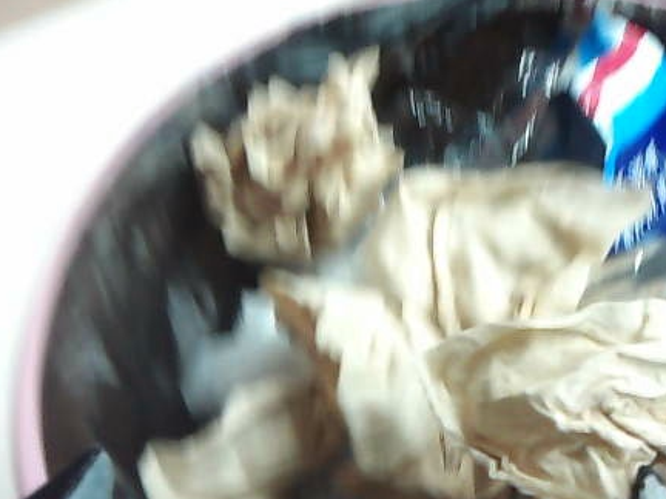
Input: Estimate the distance between the fingertips and the paper at column 611, row 401.
Output: approximately 51 mm
